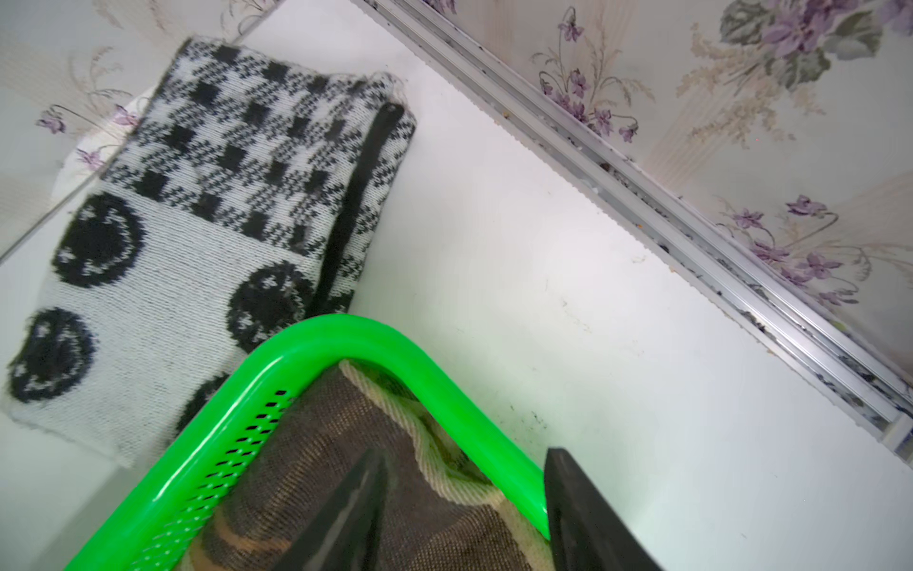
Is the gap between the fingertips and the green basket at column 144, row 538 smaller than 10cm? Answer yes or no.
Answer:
no
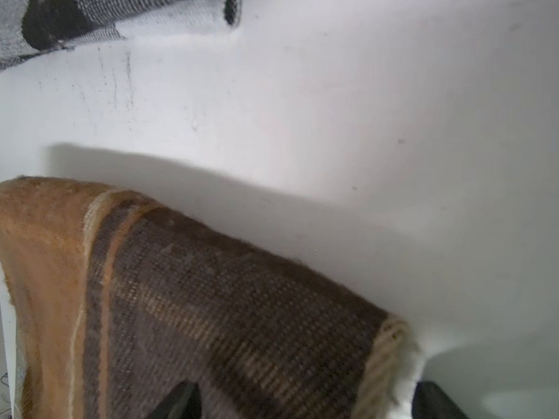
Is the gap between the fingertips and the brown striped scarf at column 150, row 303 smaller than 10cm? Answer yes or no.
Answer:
yes
